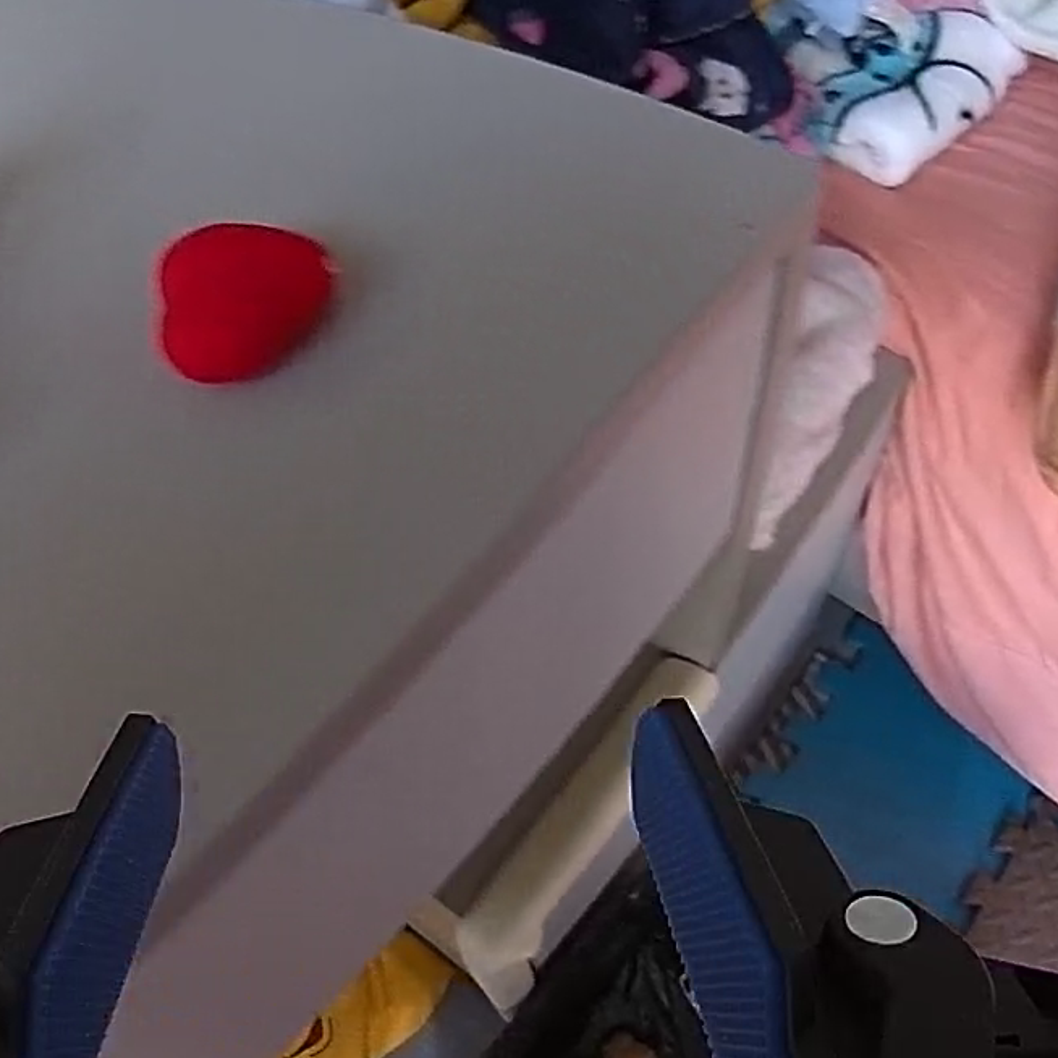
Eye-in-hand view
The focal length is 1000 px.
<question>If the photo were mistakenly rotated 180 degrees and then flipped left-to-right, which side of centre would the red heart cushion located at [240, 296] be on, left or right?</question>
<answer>left</answer>
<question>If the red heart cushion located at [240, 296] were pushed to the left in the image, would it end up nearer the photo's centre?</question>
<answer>no</answer>
